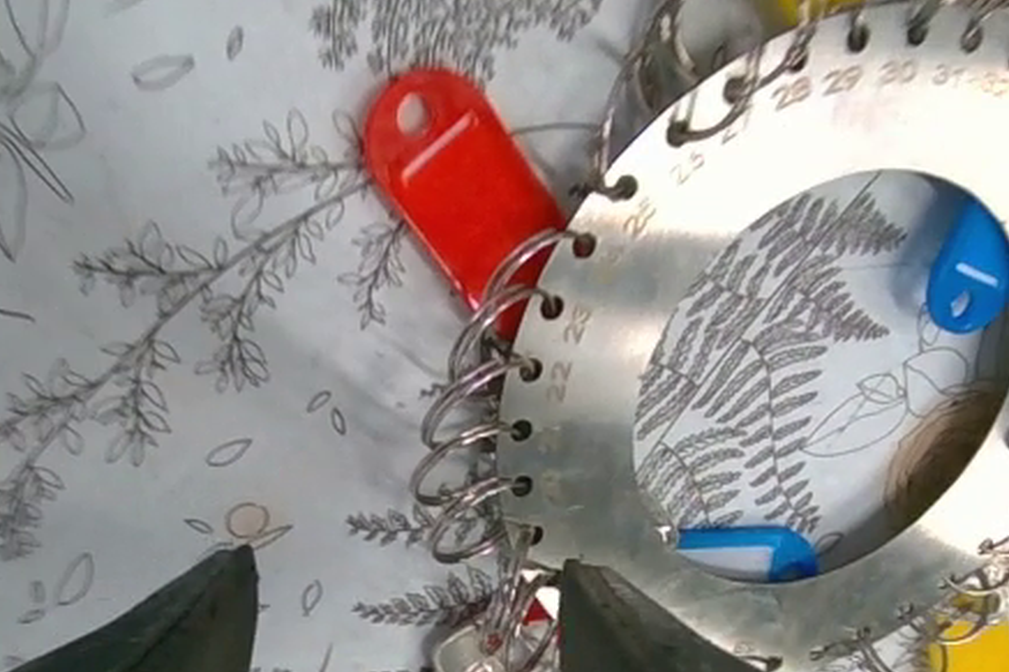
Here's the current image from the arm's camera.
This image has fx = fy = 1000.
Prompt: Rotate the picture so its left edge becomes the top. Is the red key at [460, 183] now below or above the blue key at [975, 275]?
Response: Above

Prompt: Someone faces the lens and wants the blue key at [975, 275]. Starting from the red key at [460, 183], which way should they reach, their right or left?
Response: Left

